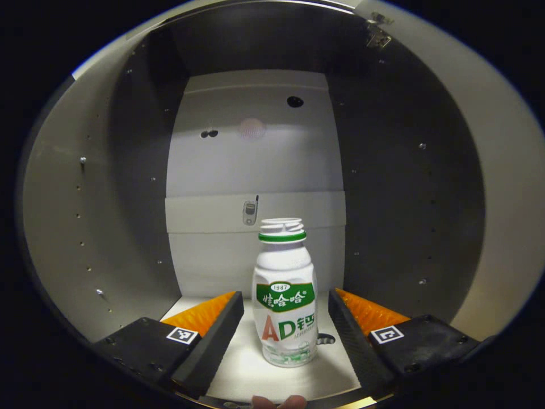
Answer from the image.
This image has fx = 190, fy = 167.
[request] pixel (178, 322) vs pixel (240, 133), which is further away
[reply] pixel (240, 133)
[request] Depth reading at pixel (223, 100)?
[reply] 13.1 in
[request] Give me the depth of pixel (199, 175).
[reply] 12.7 in
[request] So how far away from us is pixel (391, 163) in this picture?
[reply] 7.2 in
[request] Looking at this photo, what's the depth of pixel (150, 284)?
[reply] 8.7 in
[request] Check: pixel (240, 154) nearer than 30 in to camera?
[reply] yep
